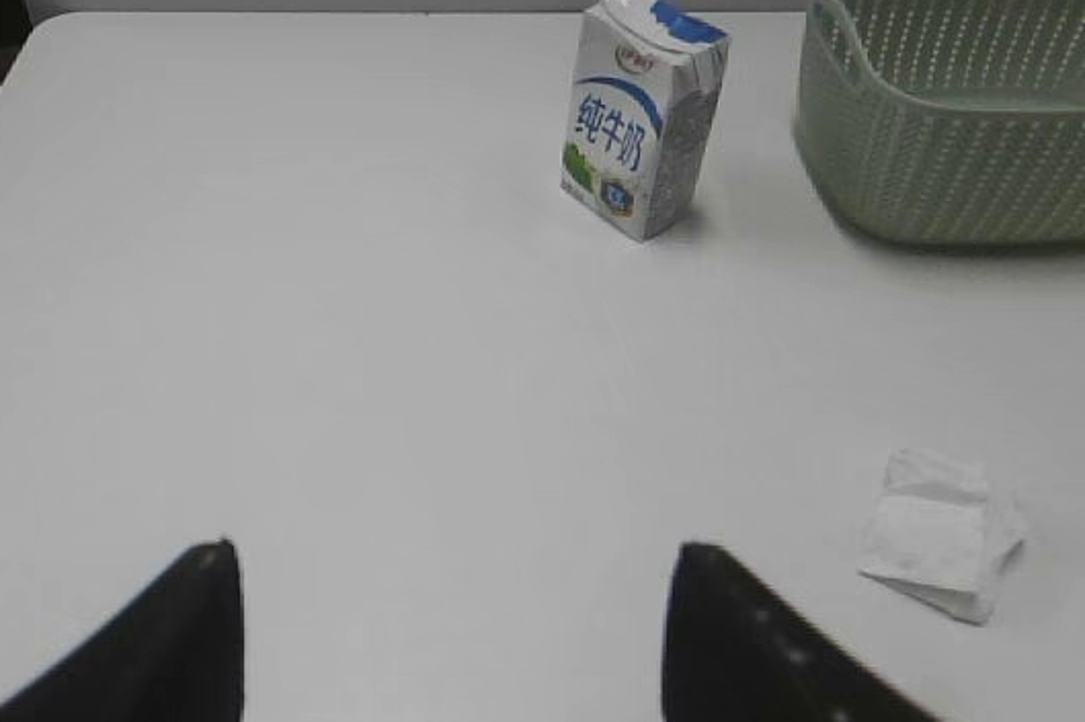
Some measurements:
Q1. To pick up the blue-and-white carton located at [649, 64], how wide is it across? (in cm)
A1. Approximately 7.1 cm.

